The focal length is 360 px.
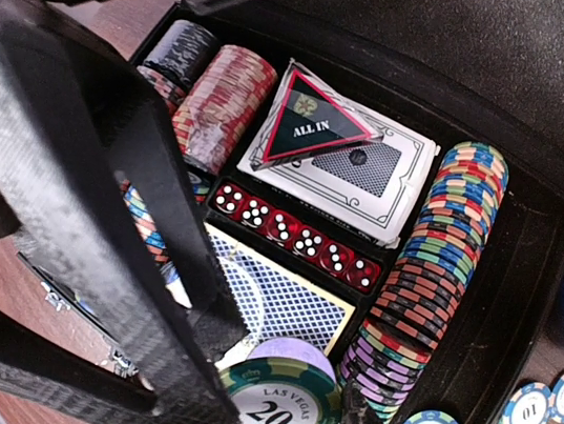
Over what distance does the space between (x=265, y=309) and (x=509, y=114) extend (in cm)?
17.3

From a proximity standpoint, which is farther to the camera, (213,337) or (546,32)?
(546,32)

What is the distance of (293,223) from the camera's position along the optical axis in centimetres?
18.7

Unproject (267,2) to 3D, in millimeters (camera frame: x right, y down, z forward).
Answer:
(-8, -128, 193)

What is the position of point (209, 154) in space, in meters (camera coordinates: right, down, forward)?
(-0.037, -0.030, 0.180)

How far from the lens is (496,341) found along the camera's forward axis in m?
0.170

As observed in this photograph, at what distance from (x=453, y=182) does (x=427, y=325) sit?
0.072 m

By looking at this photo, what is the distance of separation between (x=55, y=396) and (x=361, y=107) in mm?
187

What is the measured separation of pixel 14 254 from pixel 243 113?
20.9 centimetres

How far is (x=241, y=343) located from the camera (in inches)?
6.51

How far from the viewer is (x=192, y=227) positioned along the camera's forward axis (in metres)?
0.096

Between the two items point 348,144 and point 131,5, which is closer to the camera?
point 348,144

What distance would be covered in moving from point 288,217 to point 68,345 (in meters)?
0.176

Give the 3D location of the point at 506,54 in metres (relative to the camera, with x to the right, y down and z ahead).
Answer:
(0.117, -0.081, 0.148)

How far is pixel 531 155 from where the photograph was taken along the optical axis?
16.5 cm

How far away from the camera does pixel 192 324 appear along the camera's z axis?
0.099m

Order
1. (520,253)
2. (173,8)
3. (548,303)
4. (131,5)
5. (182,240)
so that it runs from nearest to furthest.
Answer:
(182,240) < (548,303) < (520,253) < (173,8) < (131,5)

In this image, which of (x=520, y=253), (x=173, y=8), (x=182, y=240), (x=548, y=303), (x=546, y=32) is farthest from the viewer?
(x=173, y=8)

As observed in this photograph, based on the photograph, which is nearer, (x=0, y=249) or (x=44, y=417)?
(x=44, y=417)

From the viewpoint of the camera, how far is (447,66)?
173 mm

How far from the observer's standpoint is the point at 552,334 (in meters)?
0.178

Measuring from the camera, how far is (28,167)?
0.036 meters

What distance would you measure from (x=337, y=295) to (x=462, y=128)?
0.361 ft
